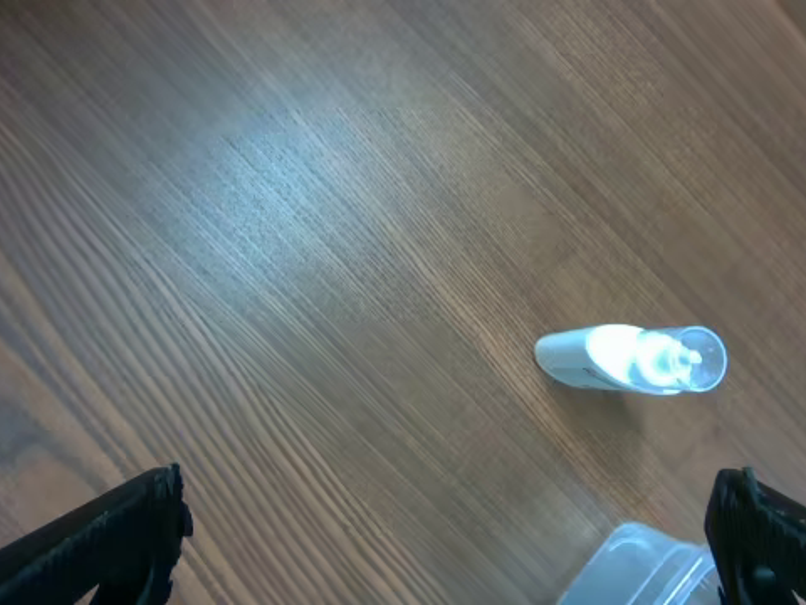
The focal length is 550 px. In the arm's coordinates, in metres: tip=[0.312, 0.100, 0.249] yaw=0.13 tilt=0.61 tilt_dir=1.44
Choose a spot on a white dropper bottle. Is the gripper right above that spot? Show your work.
White dropper bottle: pixel (613, 355)
Spot straight below the gripper: (374, 408)
Gap right in the image ≈ 0.117 m
Gap up in the image ≈ 0.032 m
Image right, in the arm's axes = (cos(yaw), sin(yaw)) = (cos(0.13), sin(0.13)) = (0.992, 0.130)
Image up, in the arm's axes = (-sin(yaw), cos(yaw)) = (-0.130, 0.992)
Move = gap right × image right + gap up × image up = 0.117 × (0.992, 0.130) + 0.032 × (-0.130, 0.992) = (0.112, 0.047) m
Target = tip + move = (0.312, 0.100) + (0.112, 0.047) = (0.424, 0.147) m
Distance to move = √(0.112² + 0.047²) = 0.121 m
Lined up (within 0.02 m)? 0.121 ≥ 0.02, so no
